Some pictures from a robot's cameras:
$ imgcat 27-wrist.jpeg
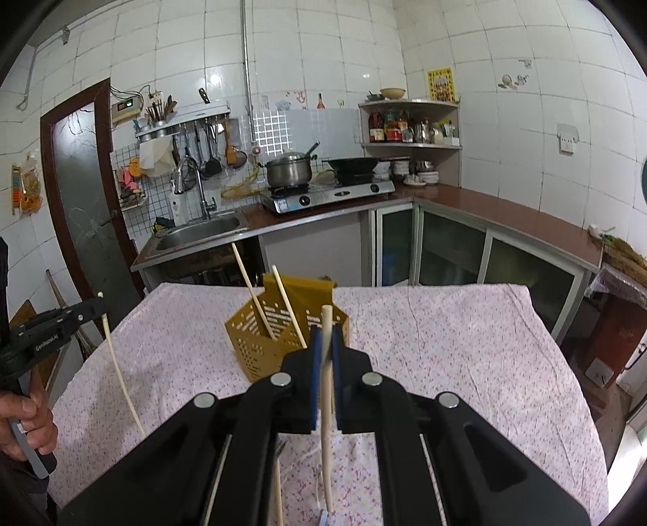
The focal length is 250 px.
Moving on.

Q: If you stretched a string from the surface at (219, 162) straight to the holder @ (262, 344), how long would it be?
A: They're about 1.27 meters apart.
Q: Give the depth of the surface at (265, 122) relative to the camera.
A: Around 1.38 meters.
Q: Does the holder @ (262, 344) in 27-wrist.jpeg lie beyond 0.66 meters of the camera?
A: no
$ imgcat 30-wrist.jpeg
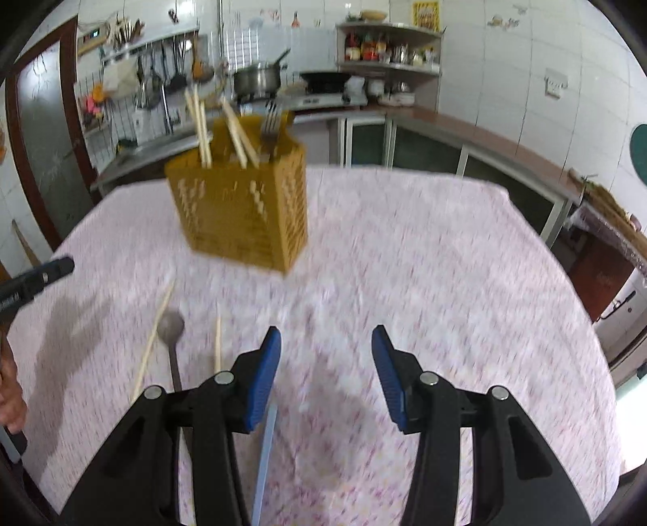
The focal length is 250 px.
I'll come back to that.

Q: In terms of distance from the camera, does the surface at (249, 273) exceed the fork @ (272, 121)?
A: yes
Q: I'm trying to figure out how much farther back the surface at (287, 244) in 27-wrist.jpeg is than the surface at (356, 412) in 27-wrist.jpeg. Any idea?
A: Looks like 1.13 meters.
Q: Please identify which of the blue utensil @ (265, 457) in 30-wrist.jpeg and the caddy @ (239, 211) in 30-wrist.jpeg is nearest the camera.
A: The blue utensil is closer to the camera.
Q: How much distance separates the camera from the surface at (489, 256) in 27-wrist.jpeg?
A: Maybe 1.00 meters.
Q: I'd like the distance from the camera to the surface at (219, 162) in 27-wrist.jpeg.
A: Its depth is about 1.24 meters.
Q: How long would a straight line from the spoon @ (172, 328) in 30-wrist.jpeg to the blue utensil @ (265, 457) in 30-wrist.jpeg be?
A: Best guess: 0.16 meters.
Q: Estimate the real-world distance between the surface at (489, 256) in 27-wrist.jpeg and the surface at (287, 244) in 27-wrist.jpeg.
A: Best guess: 0.99 meters.
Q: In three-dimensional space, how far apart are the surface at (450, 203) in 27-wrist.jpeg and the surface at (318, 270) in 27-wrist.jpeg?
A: Approximately 0.82 meters.
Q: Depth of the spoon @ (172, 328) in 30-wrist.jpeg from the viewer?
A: The depth is 0.22 meters.
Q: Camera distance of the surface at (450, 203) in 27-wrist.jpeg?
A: About 1.21 meters from the camera.
